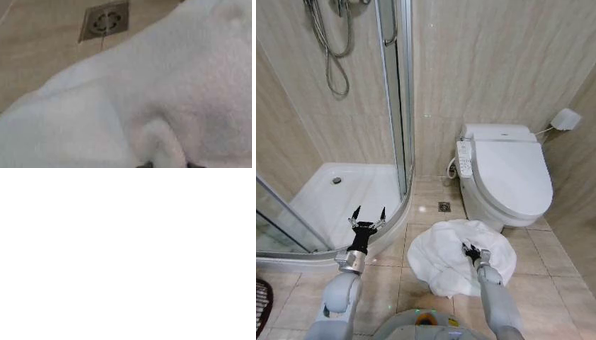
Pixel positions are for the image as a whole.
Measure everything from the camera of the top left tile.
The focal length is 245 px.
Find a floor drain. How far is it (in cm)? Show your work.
Position in the image: (104, 21)
Edge pixels: (82, 26), (128, 13)
Span in pixels = sqrt((128 - 82)**2 + (26 - 13)**2) = 48 px
True span ~ 9.7 cm
Depth = focal length * true span / span in pixels = 245 * 9.7 / 48 = 49.5 cm
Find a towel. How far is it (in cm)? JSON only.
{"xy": [232, 98], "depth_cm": 19.6}
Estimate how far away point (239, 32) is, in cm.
21.5
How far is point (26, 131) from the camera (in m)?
0.266
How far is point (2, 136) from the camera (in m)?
0.269
